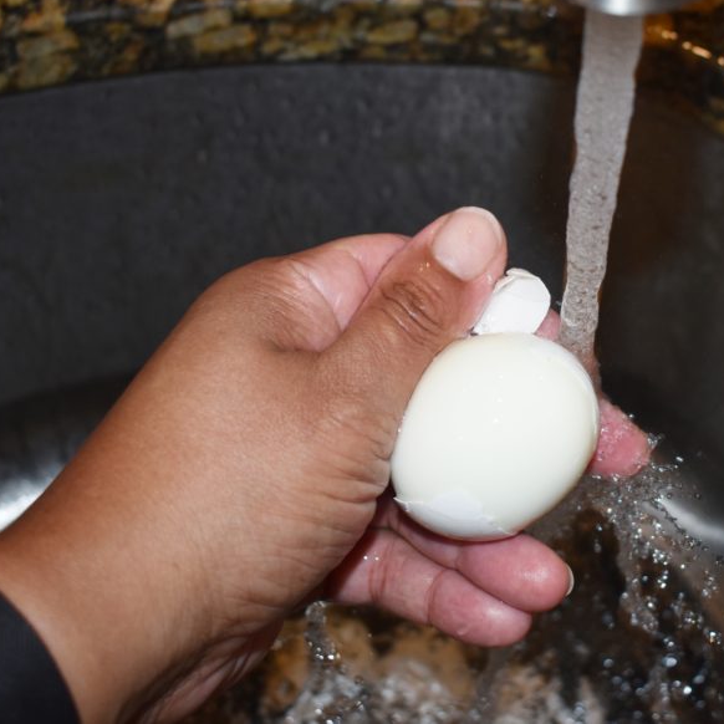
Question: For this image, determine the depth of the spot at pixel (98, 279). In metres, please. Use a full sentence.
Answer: From the lens, the spot at pixel (98, 279) is about 0.473 metres away.

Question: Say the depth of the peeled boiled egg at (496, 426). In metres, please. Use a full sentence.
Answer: Seen from the camera, the peeled boiled egg at (496, 426) lies at a depth of 0.368 metres.

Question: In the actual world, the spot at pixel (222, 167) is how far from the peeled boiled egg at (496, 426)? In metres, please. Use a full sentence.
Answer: The spot at pixel (222, 167) and the peeled boiled egg at (496, 426) are 0.135 metres apart.

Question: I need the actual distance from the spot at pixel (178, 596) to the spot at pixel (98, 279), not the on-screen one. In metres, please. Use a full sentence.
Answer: The distance separating the spot at pixel (178, 596) and the spot at pixel (98, 279) is roughly 0.141 metres.

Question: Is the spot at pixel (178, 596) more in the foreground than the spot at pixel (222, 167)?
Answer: yes

